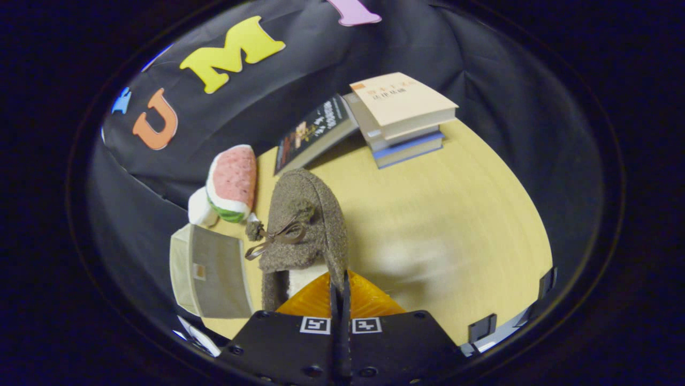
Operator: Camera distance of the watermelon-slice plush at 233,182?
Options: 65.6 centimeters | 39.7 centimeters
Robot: 39.7 centimeters
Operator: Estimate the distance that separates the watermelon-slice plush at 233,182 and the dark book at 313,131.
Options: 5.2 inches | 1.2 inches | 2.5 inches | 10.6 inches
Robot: 10.6 inches
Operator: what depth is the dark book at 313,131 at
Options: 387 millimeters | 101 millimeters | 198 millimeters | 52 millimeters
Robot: 387 millimeters
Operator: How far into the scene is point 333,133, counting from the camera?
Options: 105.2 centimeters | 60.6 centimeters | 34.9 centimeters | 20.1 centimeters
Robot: 34.9 centimeters
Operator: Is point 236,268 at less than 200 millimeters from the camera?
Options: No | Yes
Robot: No
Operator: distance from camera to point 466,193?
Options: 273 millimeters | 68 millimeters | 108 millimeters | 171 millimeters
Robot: 273 millimeters
